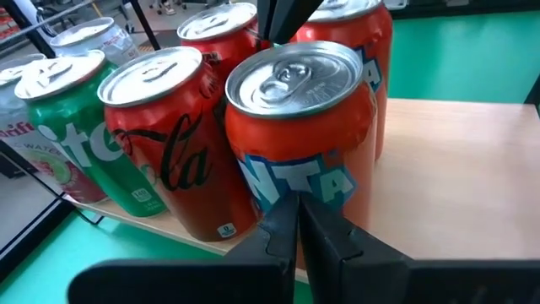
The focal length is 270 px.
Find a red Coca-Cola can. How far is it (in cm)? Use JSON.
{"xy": [169, 127], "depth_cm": 12.6}
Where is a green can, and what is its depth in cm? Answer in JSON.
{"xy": [59, 93], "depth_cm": 15.2}
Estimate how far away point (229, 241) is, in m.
0.19
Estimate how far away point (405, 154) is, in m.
0.22
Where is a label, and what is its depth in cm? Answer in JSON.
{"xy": [291, 186], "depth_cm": 10.5}
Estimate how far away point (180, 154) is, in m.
0.14
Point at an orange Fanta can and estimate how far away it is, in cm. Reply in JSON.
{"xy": [299, 127], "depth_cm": 9.2}
